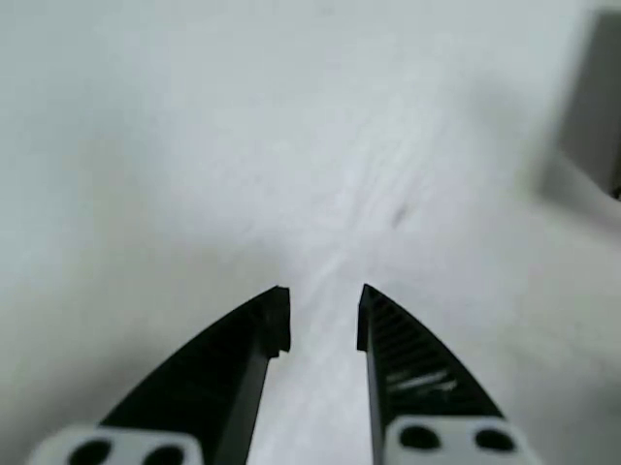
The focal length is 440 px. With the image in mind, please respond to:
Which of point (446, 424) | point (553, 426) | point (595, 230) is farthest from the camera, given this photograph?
point (595, 230)

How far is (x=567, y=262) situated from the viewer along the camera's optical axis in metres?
0.195

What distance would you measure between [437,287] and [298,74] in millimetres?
132

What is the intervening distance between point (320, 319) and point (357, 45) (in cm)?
15.7

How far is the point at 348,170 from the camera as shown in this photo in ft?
0.683

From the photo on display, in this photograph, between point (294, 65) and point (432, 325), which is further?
point (294, 65)

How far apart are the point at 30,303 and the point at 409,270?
15.4cm

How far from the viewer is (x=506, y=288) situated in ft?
0.615

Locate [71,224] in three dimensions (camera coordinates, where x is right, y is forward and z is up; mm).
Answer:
(-102, 188, 4)

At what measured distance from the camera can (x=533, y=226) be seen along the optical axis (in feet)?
0.661

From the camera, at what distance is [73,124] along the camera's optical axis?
21.0 cm

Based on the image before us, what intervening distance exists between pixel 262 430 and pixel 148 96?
6.51 inches

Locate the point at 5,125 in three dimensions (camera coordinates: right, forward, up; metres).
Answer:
(-0.144, 0.207, 0.051)

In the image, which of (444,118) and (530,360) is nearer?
(530,360)

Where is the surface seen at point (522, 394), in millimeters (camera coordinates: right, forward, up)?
(81, 169, -62)

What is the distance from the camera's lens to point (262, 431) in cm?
15.8

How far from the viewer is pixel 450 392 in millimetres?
86

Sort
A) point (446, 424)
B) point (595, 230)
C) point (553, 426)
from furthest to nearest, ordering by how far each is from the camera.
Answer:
point (595, 230) > point (553, 426) > point (446, 424)

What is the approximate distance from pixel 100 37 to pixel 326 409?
22.0 centimetres

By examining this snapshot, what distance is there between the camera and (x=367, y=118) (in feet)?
0.730

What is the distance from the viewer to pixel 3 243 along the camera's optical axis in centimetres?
18.2

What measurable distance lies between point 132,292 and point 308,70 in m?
0.143

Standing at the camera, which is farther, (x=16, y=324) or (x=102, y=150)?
(x=102, y=150)
